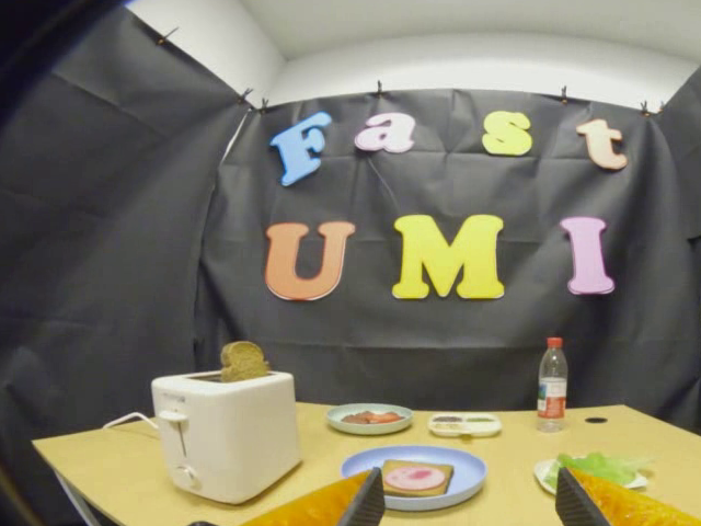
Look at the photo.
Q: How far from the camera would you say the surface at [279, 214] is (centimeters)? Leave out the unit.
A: 131.6
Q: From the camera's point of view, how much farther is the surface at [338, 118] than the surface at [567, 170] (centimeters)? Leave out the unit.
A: 35.1
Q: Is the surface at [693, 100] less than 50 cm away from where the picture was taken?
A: No
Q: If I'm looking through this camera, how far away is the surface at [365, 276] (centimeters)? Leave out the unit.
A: 115.9
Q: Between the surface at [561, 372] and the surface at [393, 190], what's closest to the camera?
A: surface at [561, 372]
